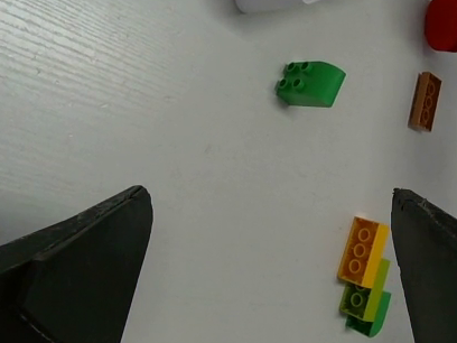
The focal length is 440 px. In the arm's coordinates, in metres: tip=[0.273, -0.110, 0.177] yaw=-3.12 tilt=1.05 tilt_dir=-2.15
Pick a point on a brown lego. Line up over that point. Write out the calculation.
Brown lego: pixel (429, 85)
Spot straight below the gripper: (86, 158)
Error right in the image ≈ 0.372 m
Error up in the image ≈ 0.057 m
Image right, in the arm's axes = (cos(yaw), sin(yaw)) = (cos(-3.12), sin(-3.12)) = (-1.000, -0.022)
Image up, in the arm's axes = (-sin(yaw), cos(yaw)) = (0.022, -1.000)
Move = error right · image right + error up · image up = 0.372 · (-1.000, -0.022) + 0.057 · (0.022, -1.000) = (-0.371, -0.065) m
New position = tip + move = (0.273, -0.110) + (-0.371, -0.065) = (-0.098, -0.175) m
Distance to move = √((-0.371)² + (-0.065)²) = 0.377 m
Lined up before moving (within 0.02 m)? 0.377 ≥ 0.02, so no
